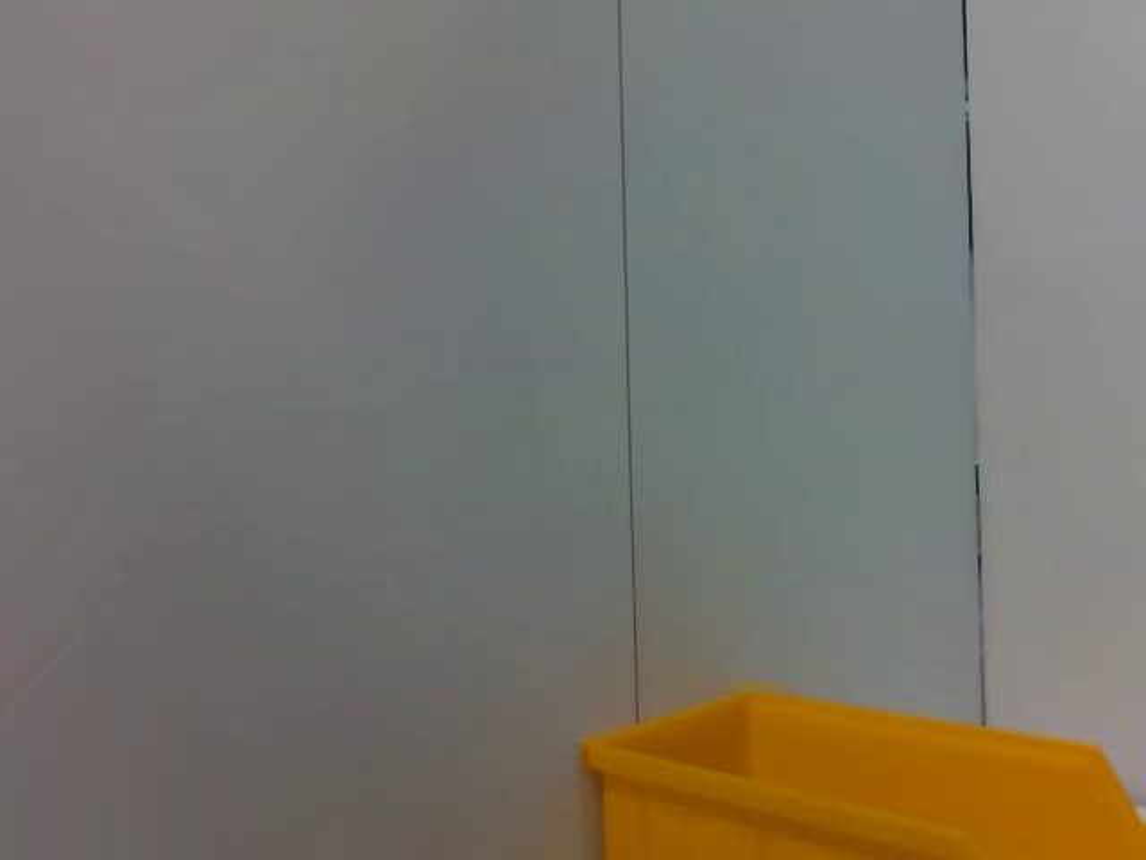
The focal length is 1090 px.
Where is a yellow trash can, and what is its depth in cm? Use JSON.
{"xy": [860, 789], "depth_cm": 55.3}
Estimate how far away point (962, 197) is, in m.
0.82
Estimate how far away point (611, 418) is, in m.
0.53
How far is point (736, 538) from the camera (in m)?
0.61
